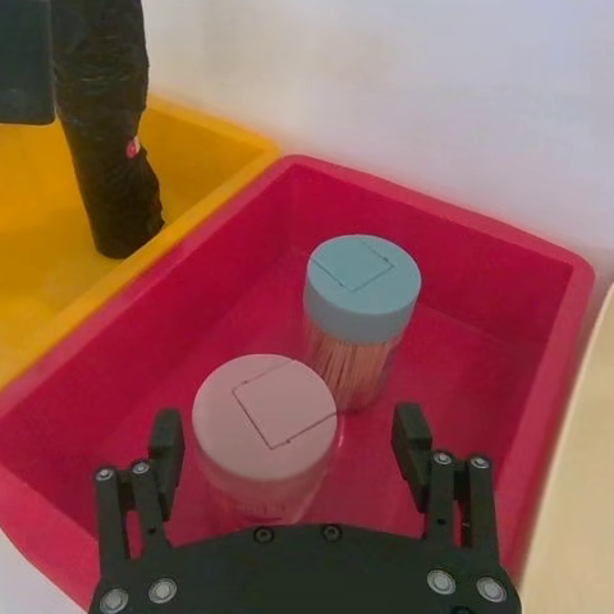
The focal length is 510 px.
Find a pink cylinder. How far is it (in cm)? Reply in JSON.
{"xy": [265, 418], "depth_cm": 16.9}
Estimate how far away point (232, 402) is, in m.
0.173
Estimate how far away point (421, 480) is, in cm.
14.3
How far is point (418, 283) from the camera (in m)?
0.214
